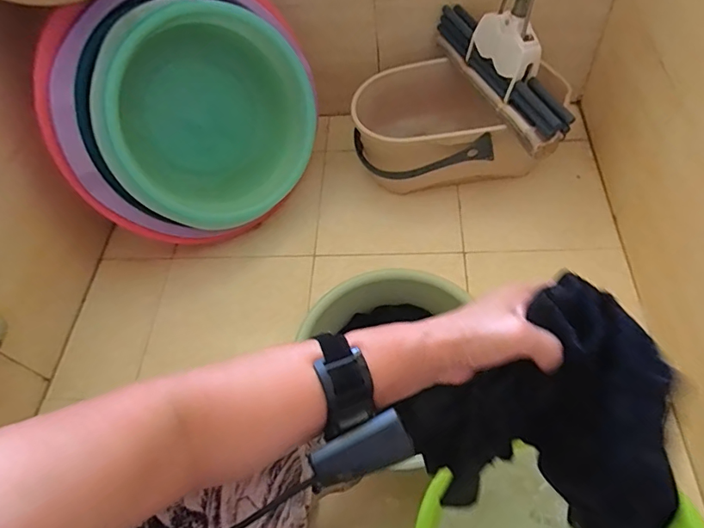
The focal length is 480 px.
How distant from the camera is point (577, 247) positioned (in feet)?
3.00

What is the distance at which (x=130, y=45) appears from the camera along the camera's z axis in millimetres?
763

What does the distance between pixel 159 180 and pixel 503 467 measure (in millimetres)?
760

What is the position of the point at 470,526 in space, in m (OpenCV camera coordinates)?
(0.155, 0.343, 0.612)

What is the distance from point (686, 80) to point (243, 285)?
0.81 meters

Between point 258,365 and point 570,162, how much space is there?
3.006 feet

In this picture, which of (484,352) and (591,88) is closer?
(484,352)

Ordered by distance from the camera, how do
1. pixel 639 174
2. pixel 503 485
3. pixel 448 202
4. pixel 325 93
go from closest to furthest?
pixel 503 485, pixel 639 174, pixel 448 202, pixel 325 93

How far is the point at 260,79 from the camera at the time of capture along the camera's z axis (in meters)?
0.91

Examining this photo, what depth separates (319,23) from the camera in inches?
40.52

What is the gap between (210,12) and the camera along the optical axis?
0.81 m

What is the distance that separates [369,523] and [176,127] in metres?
0.74

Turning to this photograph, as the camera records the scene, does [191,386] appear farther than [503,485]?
No

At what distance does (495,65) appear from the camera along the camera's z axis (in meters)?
0.85

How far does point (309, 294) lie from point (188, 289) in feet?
0.80

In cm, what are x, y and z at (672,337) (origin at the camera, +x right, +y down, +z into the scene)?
(49.8, 11.4, 72.6)

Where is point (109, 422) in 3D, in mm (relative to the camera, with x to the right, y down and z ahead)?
(-137, 90, 273)

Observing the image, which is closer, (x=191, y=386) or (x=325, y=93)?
(x=191, y=386)

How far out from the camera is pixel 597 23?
96.9cm

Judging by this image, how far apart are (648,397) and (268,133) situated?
0.82 m

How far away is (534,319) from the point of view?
35.1 cm

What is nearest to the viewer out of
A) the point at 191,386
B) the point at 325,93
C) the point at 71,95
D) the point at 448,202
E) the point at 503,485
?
the point at 191,386

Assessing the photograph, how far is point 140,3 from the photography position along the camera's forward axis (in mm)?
761
